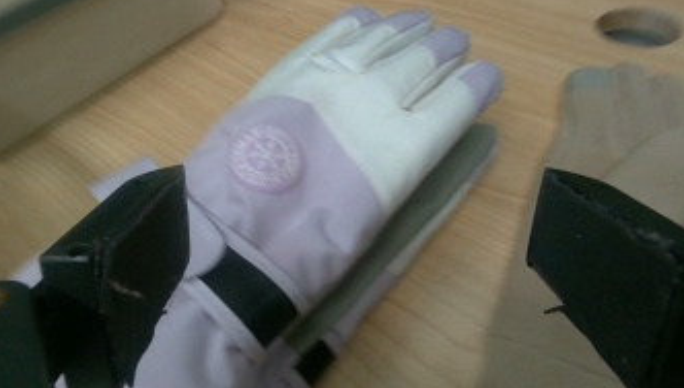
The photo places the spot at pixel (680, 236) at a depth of 7 cm.
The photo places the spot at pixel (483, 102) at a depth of 20 cm.
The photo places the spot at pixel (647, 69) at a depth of 28 cm.
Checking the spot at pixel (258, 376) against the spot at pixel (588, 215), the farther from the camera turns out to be the spot at pixel (258, 376).
